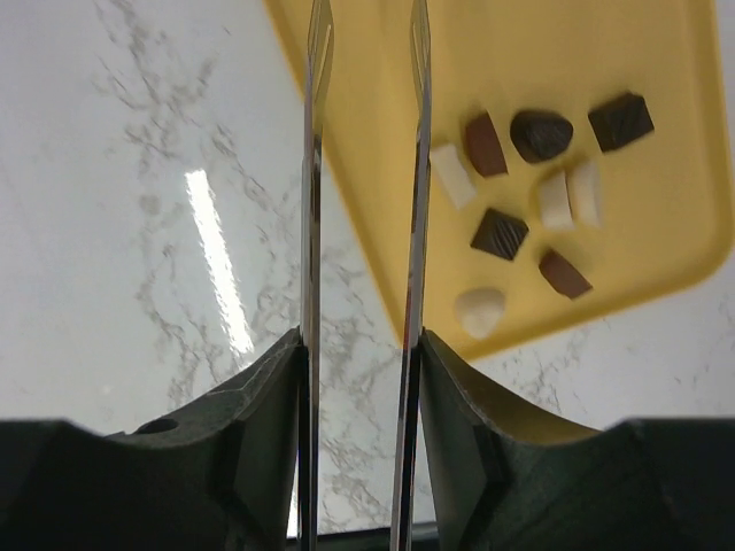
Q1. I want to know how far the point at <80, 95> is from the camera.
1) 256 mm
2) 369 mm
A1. 1)

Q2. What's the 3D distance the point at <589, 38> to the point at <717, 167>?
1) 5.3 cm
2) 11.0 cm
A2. 2)

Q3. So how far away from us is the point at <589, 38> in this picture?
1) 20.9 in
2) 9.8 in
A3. 2)

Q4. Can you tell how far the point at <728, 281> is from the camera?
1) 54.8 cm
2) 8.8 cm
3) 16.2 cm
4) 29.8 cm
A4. 4)

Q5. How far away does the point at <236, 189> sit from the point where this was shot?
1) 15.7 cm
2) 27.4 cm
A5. 2)

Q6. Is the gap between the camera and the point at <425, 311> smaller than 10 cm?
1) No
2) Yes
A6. 1)

